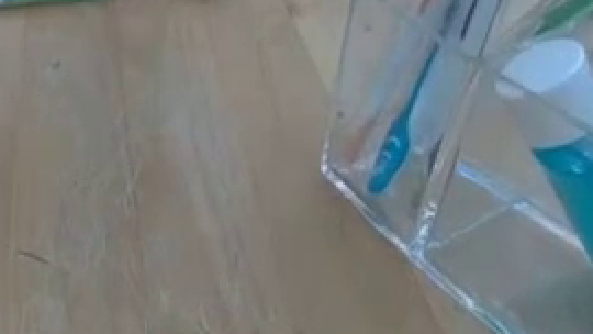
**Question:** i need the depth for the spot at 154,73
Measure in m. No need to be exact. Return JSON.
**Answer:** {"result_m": 0.33}

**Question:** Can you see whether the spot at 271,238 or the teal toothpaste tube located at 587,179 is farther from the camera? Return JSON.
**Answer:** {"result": "spot at 271,238"}

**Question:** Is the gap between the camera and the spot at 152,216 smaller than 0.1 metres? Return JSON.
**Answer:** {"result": false}

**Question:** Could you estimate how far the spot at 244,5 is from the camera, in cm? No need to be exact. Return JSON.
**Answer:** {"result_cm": 39}

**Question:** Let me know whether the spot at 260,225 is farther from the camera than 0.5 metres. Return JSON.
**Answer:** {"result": false}

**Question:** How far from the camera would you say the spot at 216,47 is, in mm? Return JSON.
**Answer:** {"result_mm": 356}

